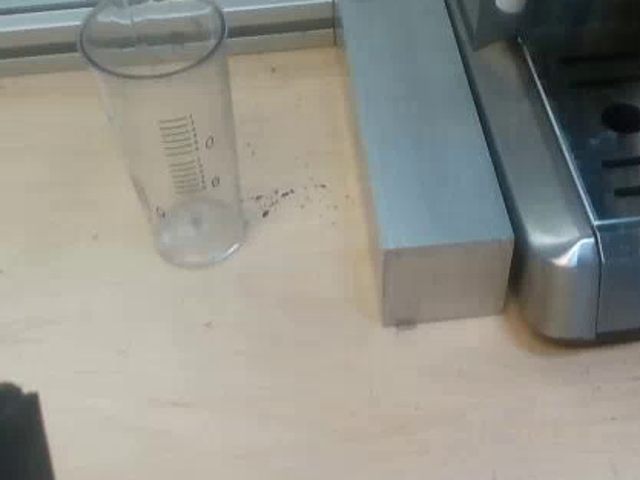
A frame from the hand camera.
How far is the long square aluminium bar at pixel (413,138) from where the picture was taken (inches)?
15.0 in or so.
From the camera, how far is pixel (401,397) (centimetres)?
The depth is 36.1 cm.
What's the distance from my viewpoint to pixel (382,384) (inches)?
It's 14.3 in away.
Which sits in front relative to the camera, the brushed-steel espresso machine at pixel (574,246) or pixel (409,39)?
The brushed-steel espresso machine at pixel (574,246), by the look of it.
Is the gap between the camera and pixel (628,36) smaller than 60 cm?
yep
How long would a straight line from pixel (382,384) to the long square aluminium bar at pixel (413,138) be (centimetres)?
Close to 10.1 cm.
